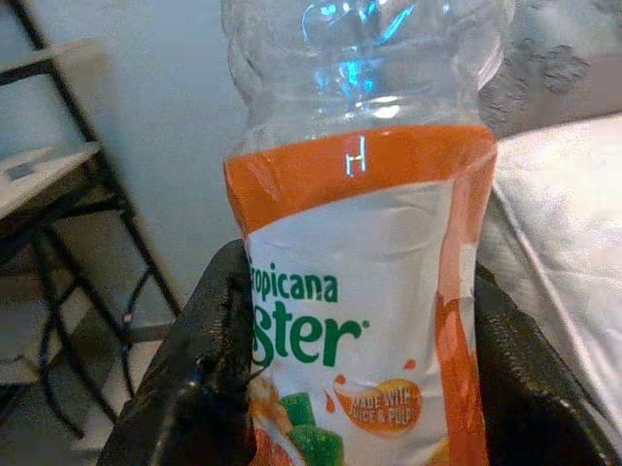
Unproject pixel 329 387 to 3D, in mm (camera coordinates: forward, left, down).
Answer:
(61, -3, 25)

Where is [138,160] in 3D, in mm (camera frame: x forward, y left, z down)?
(867, 383, -149)

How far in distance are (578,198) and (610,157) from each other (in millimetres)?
93

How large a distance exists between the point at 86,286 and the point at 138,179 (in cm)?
31.8

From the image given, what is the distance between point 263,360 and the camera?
65mm

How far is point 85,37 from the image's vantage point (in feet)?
2.57

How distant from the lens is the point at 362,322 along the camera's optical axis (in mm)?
59

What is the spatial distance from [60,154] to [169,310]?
46.0cm

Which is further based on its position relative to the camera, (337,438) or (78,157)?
(78,157)

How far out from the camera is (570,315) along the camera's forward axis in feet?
1.34

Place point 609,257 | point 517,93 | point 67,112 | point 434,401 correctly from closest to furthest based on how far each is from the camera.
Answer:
point 434,401 → point 609,257 → point 517,93 → point 67,112

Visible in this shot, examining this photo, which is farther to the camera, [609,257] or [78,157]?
[78,157]

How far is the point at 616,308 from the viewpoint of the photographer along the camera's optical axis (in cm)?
36.1

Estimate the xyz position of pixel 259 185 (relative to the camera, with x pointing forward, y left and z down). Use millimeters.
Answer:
(63, 8, -7)

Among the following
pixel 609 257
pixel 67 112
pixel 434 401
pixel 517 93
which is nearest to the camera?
pixel 434 401

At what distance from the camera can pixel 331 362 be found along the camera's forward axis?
0.198 ft

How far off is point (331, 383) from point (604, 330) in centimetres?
41.1

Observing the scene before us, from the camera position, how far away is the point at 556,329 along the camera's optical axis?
1.421ft

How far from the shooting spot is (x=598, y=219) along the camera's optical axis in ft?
1.39

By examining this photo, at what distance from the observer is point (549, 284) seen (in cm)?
44.8

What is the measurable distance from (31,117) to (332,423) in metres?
1.03

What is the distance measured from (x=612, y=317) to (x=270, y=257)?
1.375ft

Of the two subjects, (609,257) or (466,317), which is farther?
(609,257)
